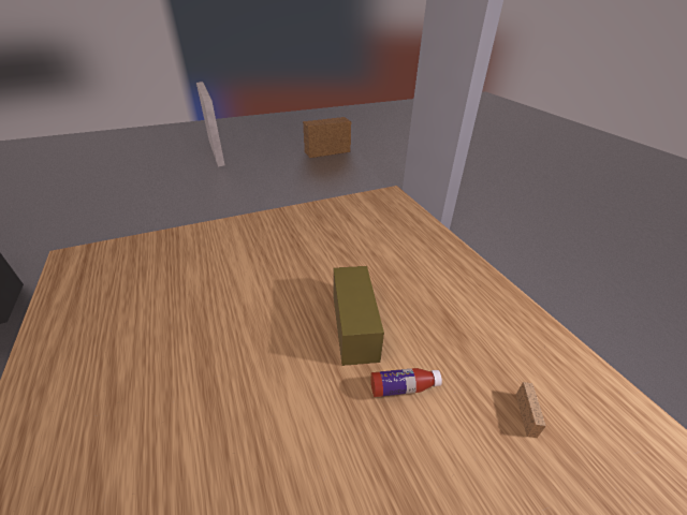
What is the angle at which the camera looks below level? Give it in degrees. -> 38
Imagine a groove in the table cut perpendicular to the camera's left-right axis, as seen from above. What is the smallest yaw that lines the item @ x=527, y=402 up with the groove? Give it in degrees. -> 7
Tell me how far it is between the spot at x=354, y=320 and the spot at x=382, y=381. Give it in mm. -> 127
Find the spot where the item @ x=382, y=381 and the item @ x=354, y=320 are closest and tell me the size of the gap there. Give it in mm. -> 40
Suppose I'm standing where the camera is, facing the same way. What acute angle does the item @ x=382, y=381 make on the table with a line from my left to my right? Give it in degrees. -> 7
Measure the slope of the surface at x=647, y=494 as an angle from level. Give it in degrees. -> 0
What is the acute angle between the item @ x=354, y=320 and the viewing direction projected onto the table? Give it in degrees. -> 7
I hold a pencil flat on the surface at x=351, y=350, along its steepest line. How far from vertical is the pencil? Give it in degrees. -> 0
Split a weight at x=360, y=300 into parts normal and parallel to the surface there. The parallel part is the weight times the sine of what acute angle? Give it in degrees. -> 0
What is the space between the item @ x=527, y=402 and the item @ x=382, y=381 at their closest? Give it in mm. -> 147
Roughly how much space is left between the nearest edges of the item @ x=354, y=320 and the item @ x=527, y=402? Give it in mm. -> 267
